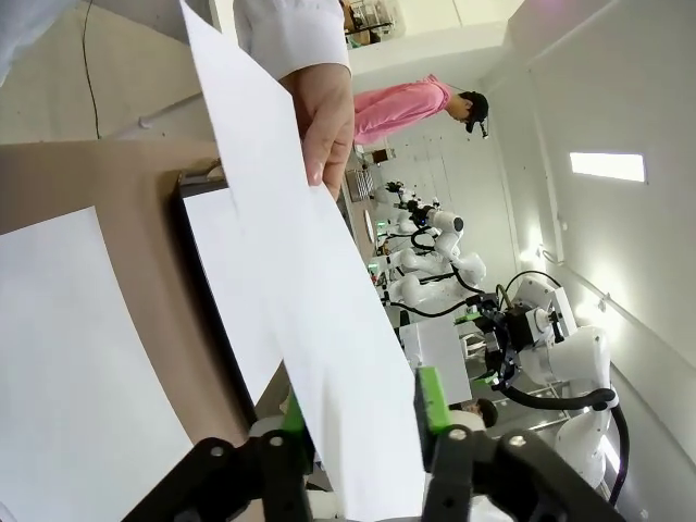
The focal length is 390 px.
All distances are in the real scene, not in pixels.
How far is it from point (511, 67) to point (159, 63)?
3.358 metres

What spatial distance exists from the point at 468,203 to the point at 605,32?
130.14 inches

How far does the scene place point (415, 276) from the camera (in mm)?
2413

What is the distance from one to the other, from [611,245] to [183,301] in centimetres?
310.2

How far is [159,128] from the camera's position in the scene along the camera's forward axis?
188.6 cm

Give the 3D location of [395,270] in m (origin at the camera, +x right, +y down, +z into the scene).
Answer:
(0.374, 0.047, 2.943)

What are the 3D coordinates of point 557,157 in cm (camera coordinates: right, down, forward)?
(196.0, -98.9, 318.7)

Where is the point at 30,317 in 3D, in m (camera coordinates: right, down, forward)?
(-0.226, 0.038, 0.216)

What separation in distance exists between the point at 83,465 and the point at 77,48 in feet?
5.849

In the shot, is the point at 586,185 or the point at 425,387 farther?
the point at 586,185

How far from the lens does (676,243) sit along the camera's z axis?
1.717 meters

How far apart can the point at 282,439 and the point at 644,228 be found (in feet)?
9.233

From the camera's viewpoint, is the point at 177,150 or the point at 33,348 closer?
the point at 33,348

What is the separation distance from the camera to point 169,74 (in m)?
2.038

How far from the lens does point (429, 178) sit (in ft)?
16.589

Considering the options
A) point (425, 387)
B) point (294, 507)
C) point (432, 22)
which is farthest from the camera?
point (432, 22)

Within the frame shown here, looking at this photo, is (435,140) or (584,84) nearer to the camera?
(584,84)

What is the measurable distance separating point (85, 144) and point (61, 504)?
30.6cm

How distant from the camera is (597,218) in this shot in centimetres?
270.4

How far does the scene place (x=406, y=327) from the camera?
2.501 meters

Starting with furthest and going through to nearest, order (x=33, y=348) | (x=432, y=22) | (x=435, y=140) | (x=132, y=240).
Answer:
(x=435, y=140), (x=432, y=22), (x=132, y=240), (x=33, y=348)

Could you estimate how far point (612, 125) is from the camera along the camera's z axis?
212.3 centimetres

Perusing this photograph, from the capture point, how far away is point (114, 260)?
1.054 ft
